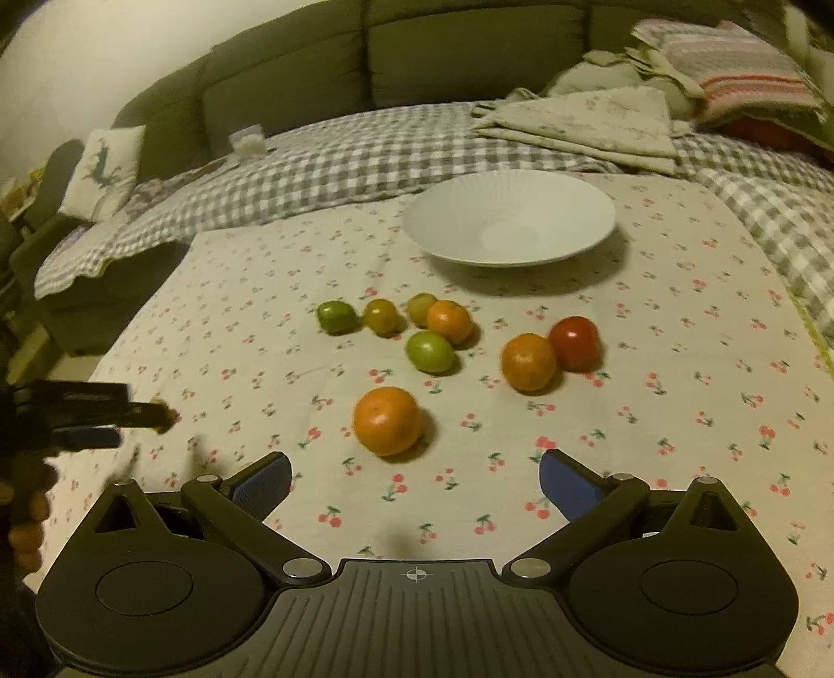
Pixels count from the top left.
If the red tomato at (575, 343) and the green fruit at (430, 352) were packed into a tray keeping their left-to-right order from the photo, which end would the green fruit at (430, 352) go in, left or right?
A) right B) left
B) left
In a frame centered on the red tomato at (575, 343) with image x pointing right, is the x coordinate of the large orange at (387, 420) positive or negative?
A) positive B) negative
B) negative
